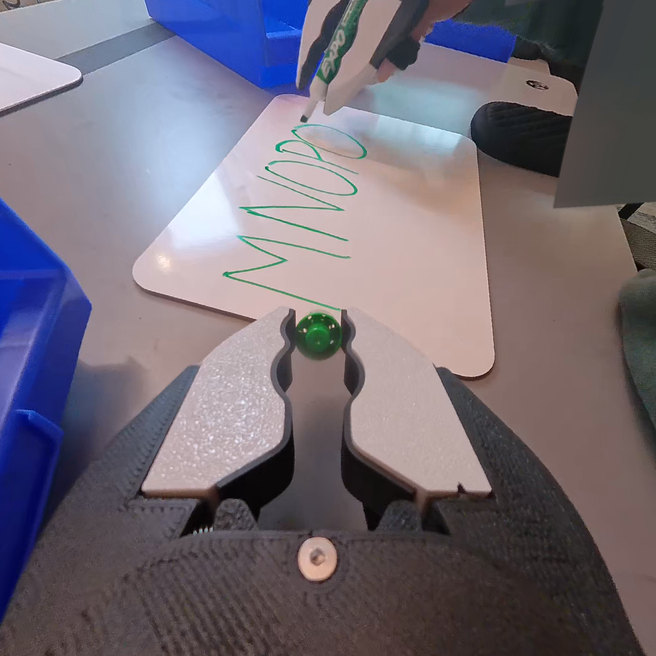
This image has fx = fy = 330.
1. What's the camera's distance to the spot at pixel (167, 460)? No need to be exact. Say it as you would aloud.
three inches
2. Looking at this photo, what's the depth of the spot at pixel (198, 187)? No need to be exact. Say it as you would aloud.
ten inches
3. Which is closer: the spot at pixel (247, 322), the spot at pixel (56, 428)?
the spot at pixel (56, 428)
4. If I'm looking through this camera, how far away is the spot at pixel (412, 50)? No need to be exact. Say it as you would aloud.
eleven inches
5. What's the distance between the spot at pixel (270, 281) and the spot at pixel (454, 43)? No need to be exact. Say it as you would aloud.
twenty-six inches
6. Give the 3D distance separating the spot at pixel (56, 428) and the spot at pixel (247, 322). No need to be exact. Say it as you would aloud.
four inches
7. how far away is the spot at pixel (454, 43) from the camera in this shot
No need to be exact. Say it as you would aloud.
twenty-three inches
